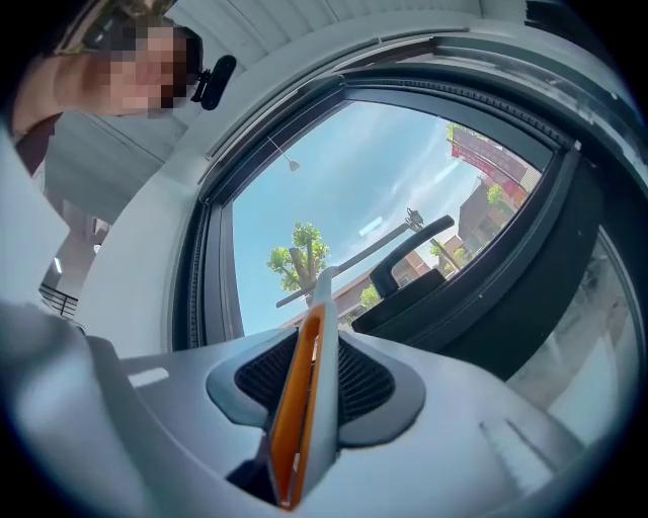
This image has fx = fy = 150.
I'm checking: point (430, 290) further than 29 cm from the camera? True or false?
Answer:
False.
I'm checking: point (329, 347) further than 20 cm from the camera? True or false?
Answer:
False.
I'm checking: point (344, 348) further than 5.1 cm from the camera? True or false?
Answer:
True.
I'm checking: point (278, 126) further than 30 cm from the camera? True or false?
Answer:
True.
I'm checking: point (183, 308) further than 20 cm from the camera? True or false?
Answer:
True.
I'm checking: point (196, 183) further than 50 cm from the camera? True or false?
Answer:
True.
